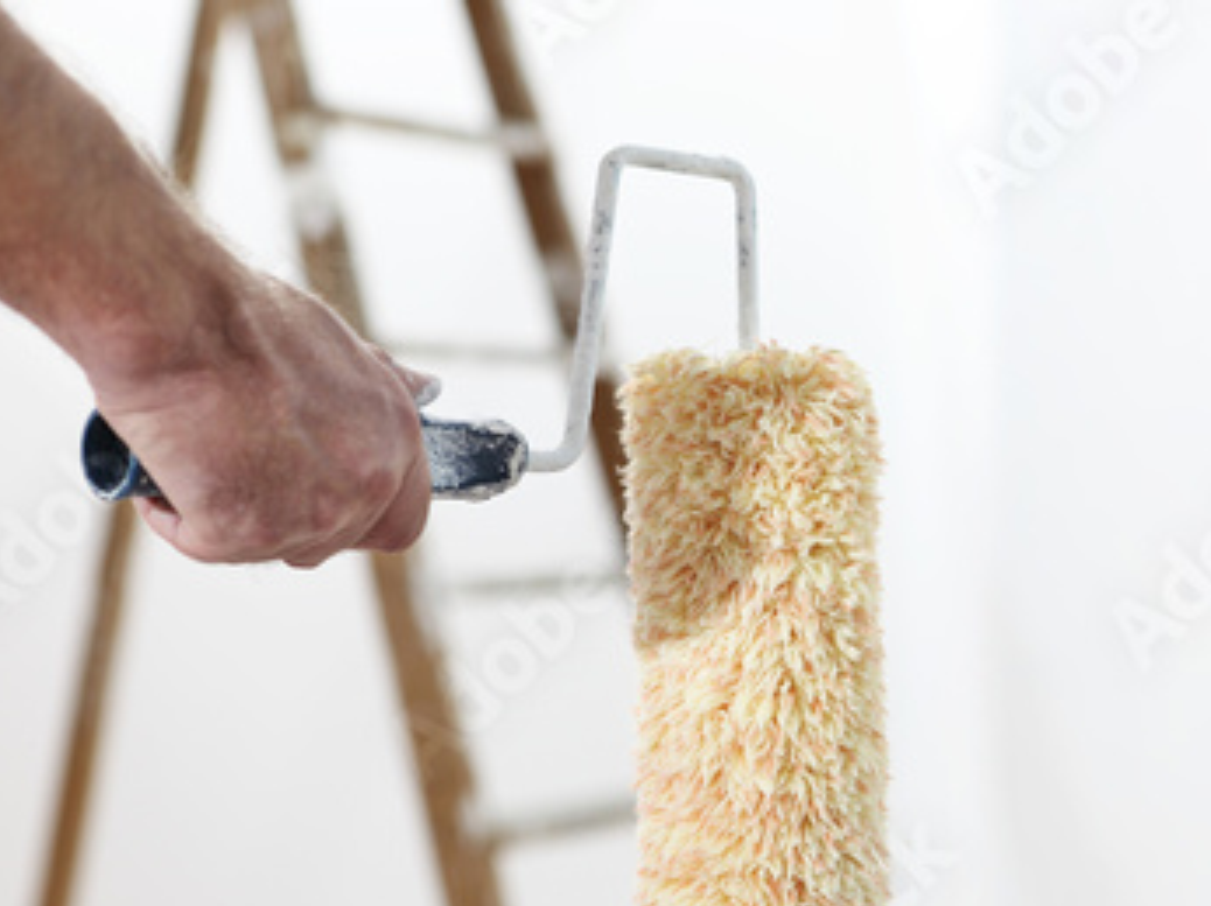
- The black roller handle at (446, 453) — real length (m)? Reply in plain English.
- The span of the black roller handle at (446, 453) along its longest direction is 0.126 metres.
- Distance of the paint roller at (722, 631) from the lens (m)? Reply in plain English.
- The paint roller at (722, 631) appears at a camera distance of 0.786 metres.
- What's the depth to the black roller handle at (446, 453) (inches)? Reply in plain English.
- The camera is separated from the black roller handle at (446, 453) by 30.7 inches.
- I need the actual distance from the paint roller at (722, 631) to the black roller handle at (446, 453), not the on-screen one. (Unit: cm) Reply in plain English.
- distance from the paint roller at (722, 631) to the black roller handle at (446, 453) is roughly 9.5 centimetres
